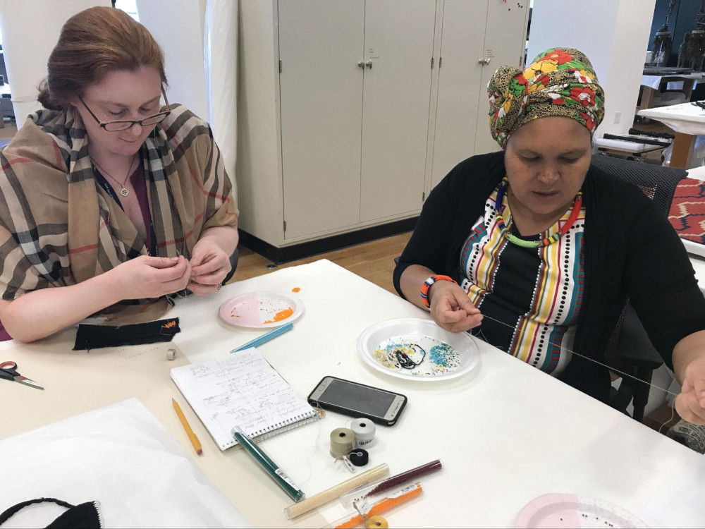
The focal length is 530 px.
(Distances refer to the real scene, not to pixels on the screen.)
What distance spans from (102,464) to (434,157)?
3388 mm

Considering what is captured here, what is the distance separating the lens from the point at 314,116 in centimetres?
311

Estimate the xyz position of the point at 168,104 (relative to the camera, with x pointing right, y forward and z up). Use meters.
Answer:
(-0.46, 1.33, 0.40)

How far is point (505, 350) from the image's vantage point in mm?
1271

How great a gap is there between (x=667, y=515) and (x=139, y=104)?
1178 mm

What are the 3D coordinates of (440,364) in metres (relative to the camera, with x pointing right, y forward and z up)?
(0.17, 1.05, -0.20)

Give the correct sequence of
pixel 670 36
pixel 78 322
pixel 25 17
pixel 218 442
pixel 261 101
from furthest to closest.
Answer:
pixel 670 36 → pixel 261 101 → pixel 25 17 → pixel 78 322 → pixel 218 442

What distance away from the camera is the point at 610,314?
1196mm

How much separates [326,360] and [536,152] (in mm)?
604

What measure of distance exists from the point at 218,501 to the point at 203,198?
92cm

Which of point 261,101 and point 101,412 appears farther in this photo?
point 261,101

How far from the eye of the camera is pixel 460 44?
3631mm

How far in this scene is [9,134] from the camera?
479cm

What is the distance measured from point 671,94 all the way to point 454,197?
611 cm

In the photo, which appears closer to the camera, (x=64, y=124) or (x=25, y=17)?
(x=64, y=124)

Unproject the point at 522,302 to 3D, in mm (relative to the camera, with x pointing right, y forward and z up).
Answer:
(400, 1254, -89)

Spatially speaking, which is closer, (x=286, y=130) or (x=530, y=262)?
(x=530, y=262)

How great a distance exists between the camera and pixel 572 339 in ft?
4.06

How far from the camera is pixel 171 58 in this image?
11.1 feet

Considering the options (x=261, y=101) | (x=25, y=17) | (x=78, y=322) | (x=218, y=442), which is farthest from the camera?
(x=261, y=101)

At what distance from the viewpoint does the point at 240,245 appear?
3.61 m

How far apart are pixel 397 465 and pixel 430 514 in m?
0.09

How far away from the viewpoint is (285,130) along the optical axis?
3021 mm
